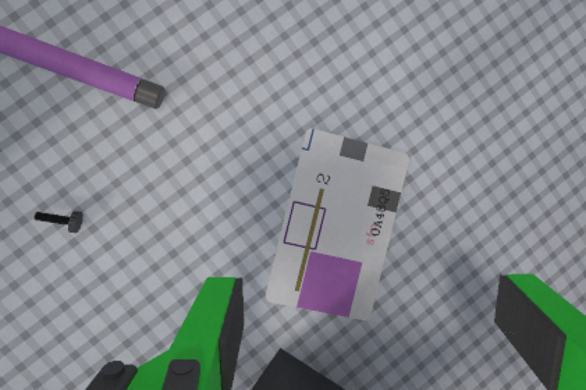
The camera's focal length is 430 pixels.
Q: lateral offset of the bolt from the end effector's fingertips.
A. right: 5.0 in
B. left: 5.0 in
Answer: B
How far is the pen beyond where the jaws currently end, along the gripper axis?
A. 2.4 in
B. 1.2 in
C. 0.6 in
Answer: A
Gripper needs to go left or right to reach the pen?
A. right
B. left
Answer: B
